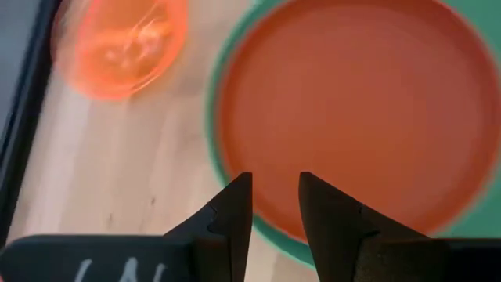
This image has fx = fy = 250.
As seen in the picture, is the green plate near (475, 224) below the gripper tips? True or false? true
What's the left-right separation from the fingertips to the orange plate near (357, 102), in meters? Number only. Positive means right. 0.072
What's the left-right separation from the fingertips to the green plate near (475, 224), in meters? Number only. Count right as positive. 0.139
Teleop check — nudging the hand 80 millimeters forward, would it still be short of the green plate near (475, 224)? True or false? false
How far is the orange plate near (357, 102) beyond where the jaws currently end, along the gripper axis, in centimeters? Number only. 10.2
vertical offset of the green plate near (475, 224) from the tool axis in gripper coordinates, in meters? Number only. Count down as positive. 0.052
